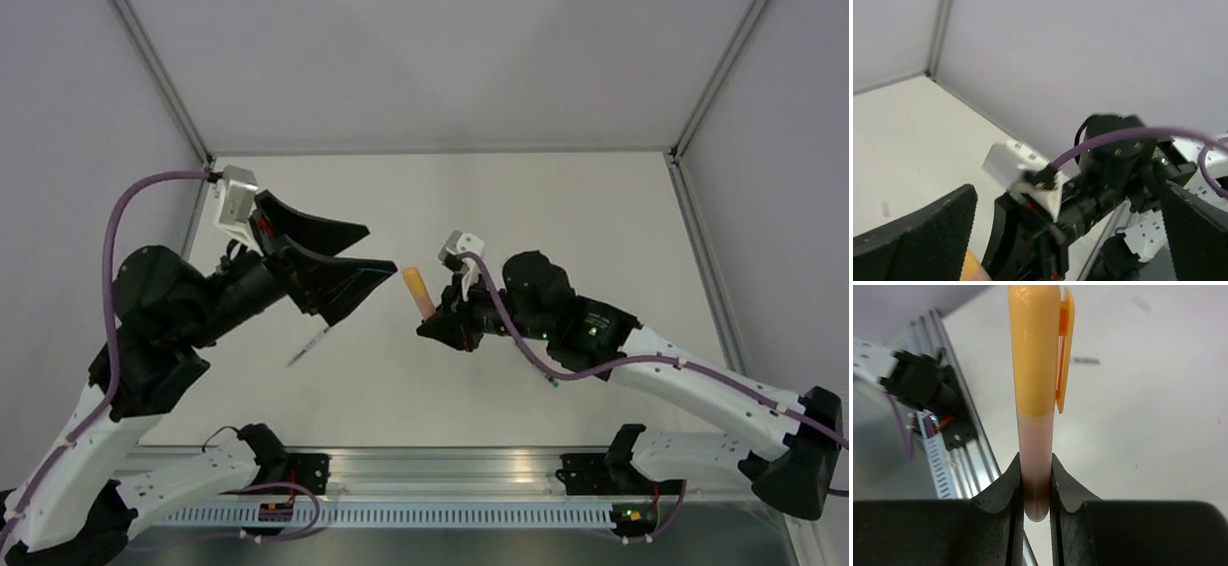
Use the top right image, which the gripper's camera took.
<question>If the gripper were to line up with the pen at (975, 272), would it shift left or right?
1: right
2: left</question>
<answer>2</answer>
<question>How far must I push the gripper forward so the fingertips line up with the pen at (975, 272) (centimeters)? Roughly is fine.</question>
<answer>2 cm</answer>
